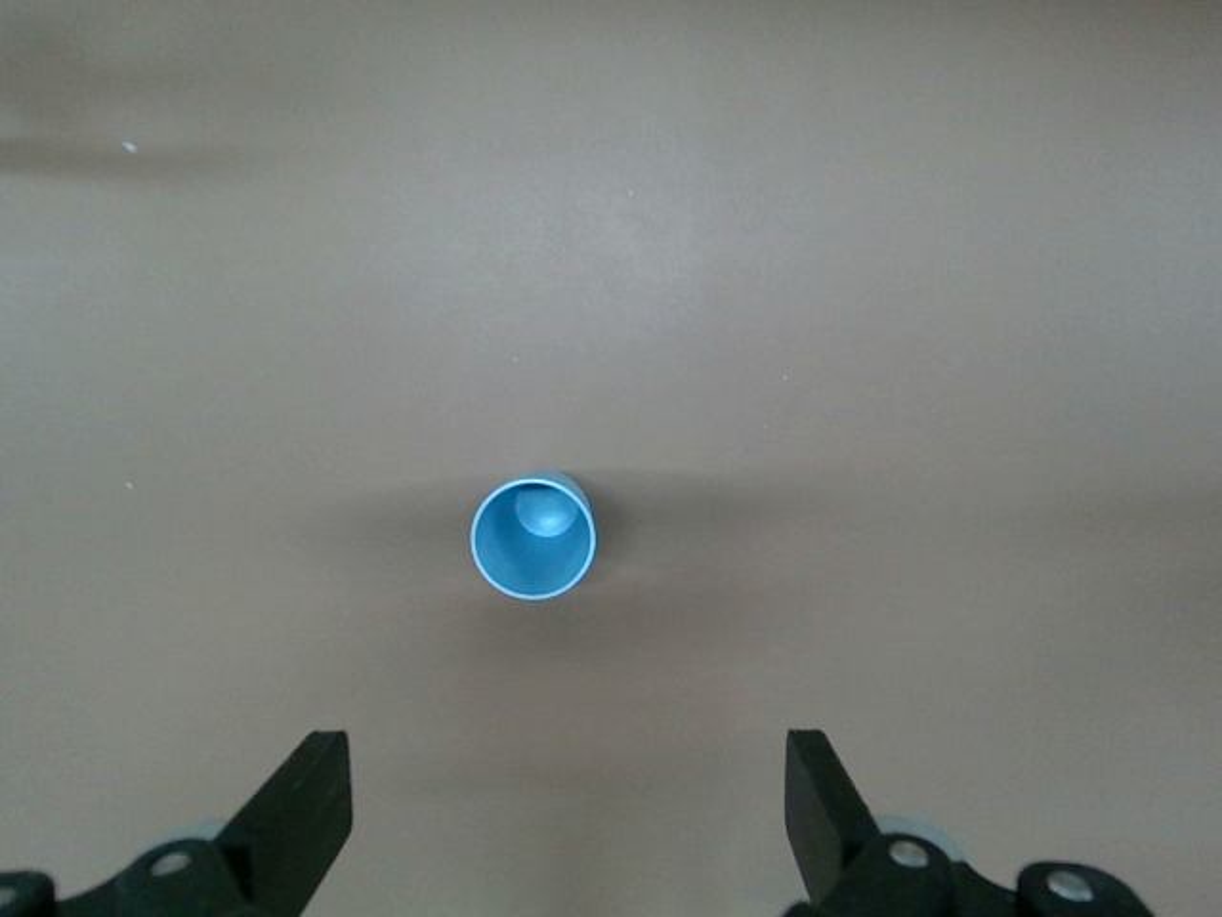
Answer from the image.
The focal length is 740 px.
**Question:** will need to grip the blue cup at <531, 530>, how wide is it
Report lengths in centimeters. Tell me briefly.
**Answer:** The blue cup at <531, 530> is approximately 9.1 centimeters in width.

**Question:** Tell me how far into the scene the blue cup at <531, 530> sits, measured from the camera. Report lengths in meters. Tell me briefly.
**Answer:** The camera sees the blue cup at <531, 530> at a depth of 0.574 meters.

